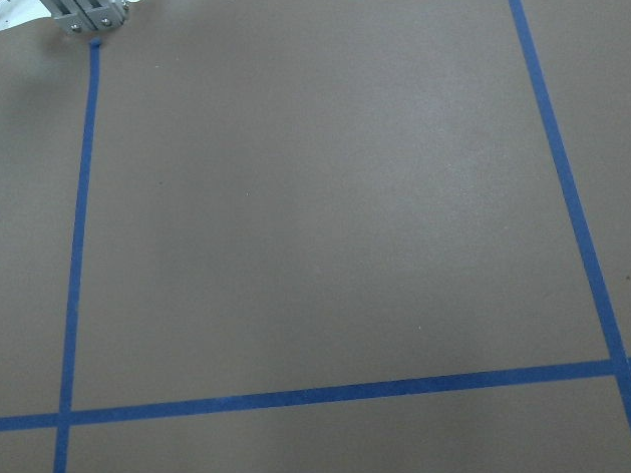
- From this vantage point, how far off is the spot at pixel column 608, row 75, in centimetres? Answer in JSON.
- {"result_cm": 36.8}
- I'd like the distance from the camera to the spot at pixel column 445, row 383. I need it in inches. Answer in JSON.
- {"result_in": 12.4}
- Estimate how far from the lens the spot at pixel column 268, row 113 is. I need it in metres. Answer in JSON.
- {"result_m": 0.409}
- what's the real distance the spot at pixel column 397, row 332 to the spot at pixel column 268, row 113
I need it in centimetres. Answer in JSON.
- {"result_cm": 21.8}
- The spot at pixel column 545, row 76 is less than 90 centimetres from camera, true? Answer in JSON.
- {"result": true}
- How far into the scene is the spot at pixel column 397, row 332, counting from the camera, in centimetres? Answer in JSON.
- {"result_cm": 33.0}
